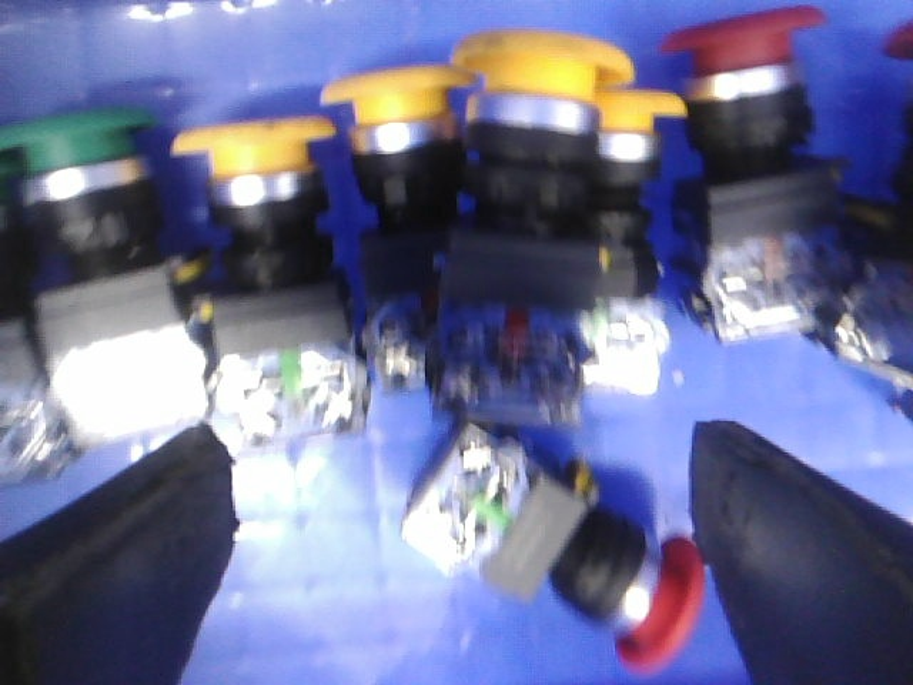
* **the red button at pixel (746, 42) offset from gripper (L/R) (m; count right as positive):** 0.068
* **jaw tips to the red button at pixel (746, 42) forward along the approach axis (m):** 0.077
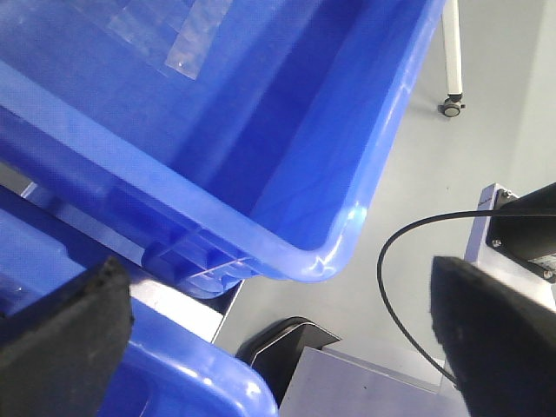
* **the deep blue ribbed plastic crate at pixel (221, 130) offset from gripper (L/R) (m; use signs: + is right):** -0.044
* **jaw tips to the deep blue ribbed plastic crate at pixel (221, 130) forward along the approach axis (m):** 0.260
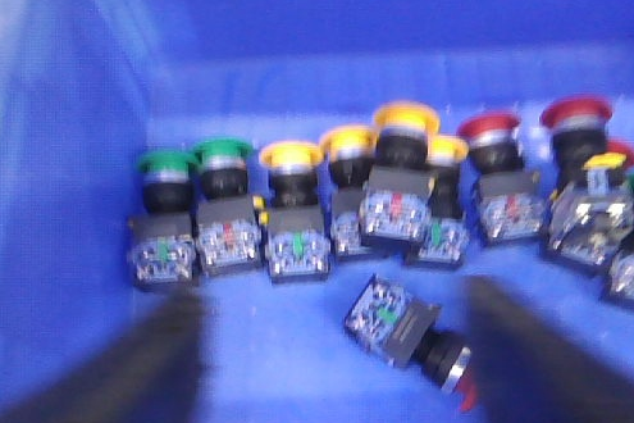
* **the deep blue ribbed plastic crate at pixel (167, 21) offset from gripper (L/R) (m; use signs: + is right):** -0.088
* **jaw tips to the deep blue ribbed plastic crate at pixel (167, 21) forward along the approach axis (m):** 0.276
